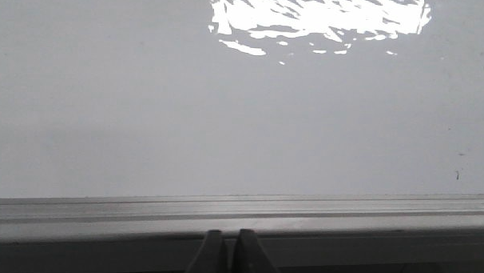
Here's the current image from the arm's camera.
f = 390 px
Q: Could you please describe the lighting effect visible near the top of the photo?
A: Bright, rippled white glare
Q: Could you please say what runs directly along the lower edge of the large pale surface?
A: A silvery, metallic-looking rail runs along its lower edge.
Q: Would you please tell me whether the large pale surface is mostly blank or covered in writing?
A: Mostly blank
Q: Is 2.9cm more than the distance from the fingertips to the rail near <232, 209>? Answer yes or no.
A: No
